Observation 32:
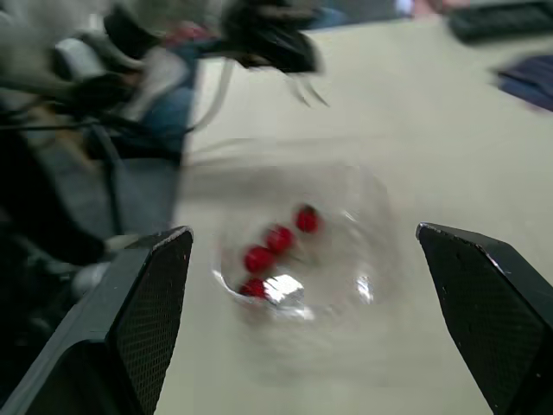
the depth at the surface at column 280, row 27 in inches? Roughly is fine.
Approximately 11 inches.
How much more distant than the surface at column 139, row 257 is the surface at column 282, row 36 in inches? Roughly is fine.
By about 8 inches.
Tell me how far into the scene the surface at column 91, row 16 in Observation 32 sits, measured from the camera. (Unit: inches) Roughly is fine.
Estimated at 15 inches.
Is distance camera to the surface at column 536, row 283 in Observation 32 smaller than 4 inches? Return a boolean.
True
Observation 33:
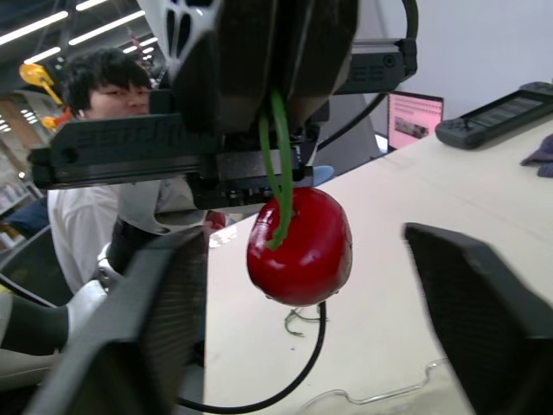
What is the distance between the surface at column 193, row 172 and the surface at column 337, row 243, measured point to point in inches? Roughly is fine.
I get 2 inches.
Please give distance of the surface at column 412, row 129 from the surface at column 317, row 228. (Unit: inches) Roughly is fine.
Roughly 40 inches.
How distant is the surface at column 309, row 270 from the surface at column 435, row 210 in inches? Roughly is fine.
approx 17 inches
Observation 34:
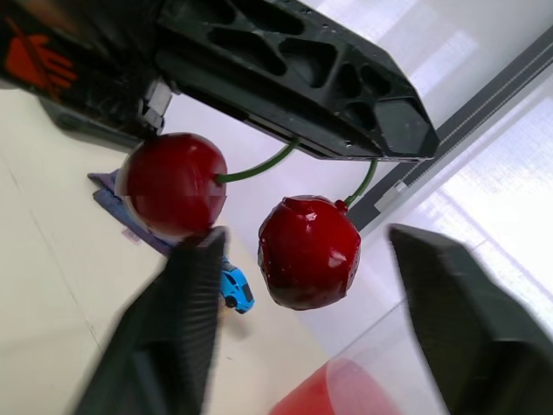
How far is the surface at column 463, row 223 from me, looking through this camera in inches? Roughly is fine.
Maybe 27 inches.
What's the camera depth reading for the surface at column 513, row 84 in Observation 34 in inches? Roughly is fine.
26 inches.
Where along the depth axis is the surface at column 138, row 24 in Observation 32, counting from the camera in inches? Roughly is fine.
It's about 14 inches away.
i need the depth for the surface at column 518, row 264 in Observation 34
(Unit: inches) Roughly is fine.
Maybe 25 inches.
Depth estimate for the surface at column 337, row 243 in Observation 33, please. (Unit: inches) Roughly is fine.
Roughly 3 inches from the viewpoint.
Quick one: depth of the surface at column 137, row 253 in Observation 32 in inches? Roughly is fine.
Around 3 inches.
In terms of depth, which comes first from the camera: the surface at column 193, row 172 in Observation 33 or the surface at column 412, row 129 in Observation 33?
the surface at column 193, row 172 in Observation 33
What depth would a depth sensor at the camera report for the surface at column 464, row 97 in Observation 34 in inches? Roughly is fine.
That's 28 inches.
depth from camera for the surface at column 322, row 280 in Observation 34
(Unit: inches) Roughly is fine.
Depth: 4 inches.
